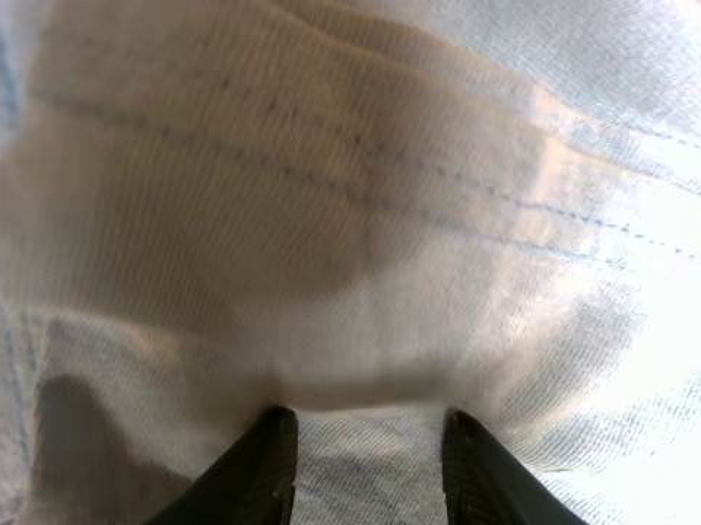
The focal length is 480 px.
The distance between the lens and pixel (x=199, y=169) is 82mm.
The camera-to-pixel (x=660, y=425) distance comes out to 99mm.
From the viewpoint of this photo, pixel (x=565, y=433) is 100mm away.
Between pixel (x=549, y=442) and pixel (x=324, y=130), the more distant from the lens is pixel (x=549, y=442).
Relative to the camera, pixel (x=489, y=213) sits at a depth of 83mm.
